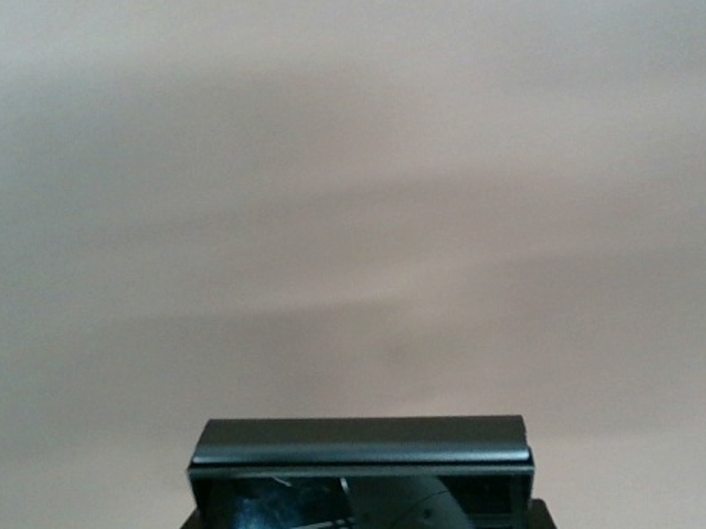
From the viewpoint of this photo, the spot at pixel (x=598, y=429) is 25.3 cm away.
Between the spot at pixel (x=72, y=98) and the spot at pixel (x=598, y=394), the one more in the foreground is the spot at pixel (x=72, y=98).
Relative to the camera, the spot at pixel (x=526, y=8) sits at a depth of 19.3 cm.
